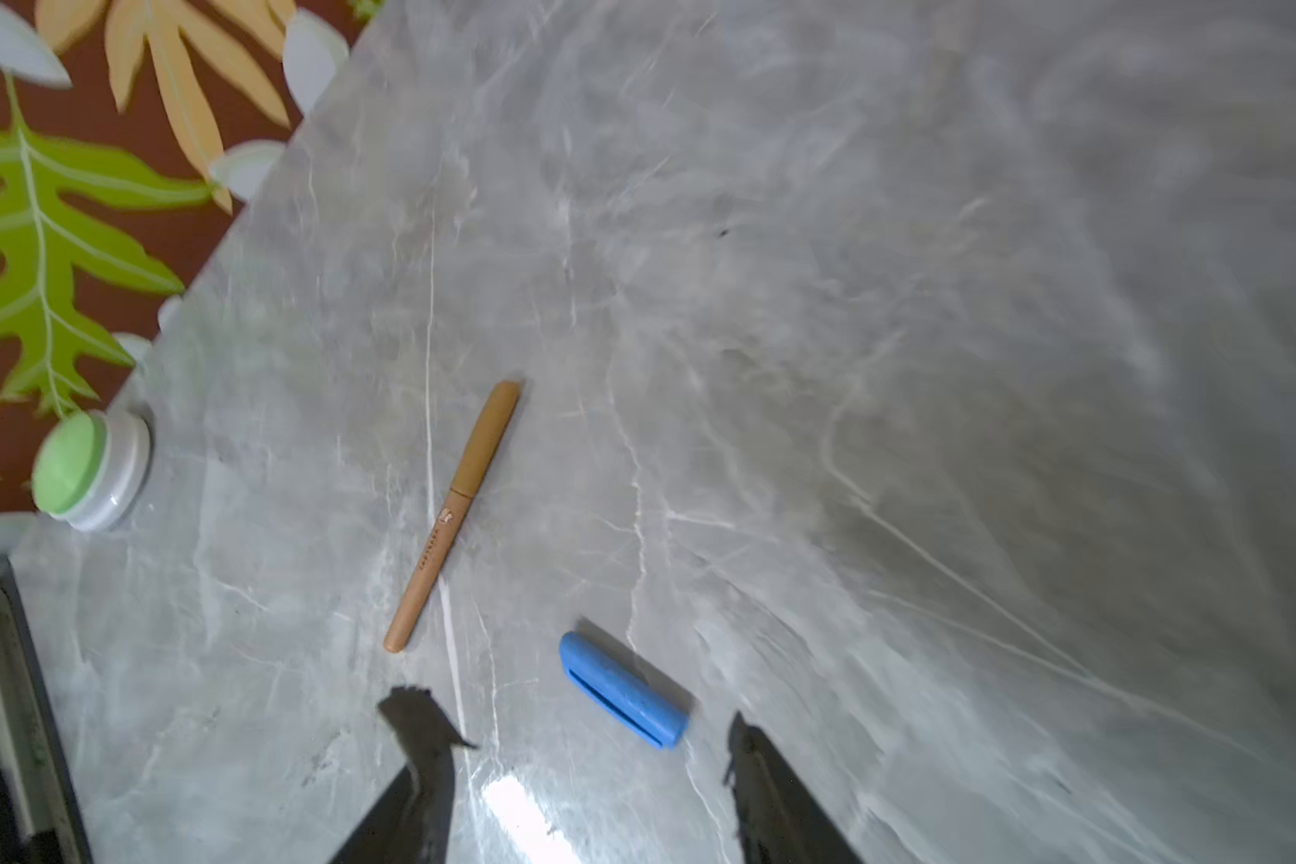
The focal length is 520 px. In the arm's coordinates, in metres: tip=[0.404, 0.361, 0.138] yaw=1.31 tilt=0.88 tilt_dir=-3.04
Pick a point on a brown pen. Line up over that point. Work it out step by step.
Brown pen: at (454, 515)
Where the gripper would land: (705, 703)
Error right in the image ≈ -0.116 m
Error up in the image ≈ 0.079 m
Image right, in the arm's axes = (cos(yaw), sin(yaw)) = (cos(1.31), sin(1.31)) = (0.258, 0.966)
Image up, in the arm's axes = (-sin(yaw), cos(yaw)) = (-0.966, 0.258)
Move = error right × image right + error up × image up = -0.116 × (0.258, 0.966) + 0.079 × (-0.966, 0.258) = (-0.106, -0.092) m
Target = tip + move = (0.404, 0.361) + (-0.106, -0.092) = (0.298, 0.269) m
Length of the move = √((-0.106)² + (-0.092)²) = 0.140 m
Lined up already (within 0.02 m)? 0.140 ≥ 0.02, so no
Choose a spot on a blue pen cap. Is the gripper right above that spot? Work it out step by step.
Blue pen cap: at (624, 700)
Where the gripper would land: (705, 703)
Error right in the image ≈ -0.029 m
Error up in the image ≈ 0.001 m
Image right, in the arm's axes = (cos(yaw), sin(yaw)) = (cos(1.31), sin(1.31)) = (0.258, 0.966)
Image up, in the arm's axes = (-sin(yaw), cos(yaw)) = (-0.966, 0.258)
Move = error right × image right + error up × image up = -0.029 × (0.258, 0.966) + 0.001 × (-0.966, 0.258) = (-0.008, -0.028) m
Target = tip + move = (0.404, 0.361) + (-0.008, -0.028) = (0.396, 0.333) m
Length of the move = √((-0.008)² + (-0.028)²) = 0.029 m
Lined up (within 0.02 m)? 0.029 ≥ 0.02, so no
